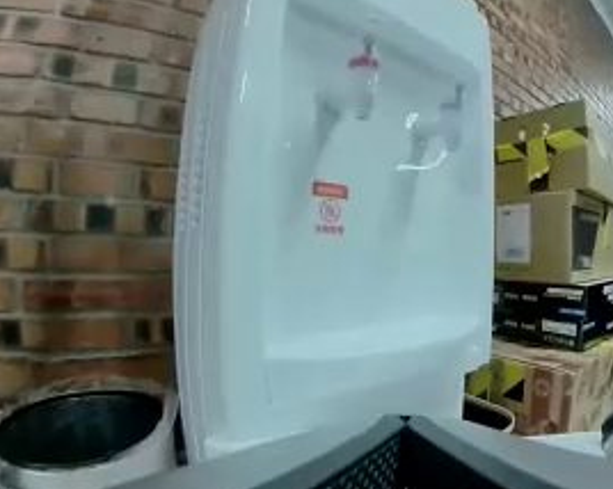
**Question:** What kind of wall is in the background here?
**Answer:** The wall in the background is made of brick.

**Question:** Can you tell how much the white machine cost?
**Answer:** No, I can't tell its price from a photo.

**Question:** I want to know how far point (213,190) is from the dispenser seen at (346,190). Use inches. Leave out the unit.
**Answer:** 4.5

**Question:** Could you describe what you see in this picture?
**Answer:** A white water dispenser with two taps stands in front of a brick wall, with stacked boxes on the right and a round bin on the left.

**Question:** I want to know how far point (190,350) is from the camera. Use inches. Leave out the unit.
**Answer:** 13.4

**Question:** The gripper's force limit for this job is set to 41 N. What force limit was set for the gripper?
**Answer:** 41 N

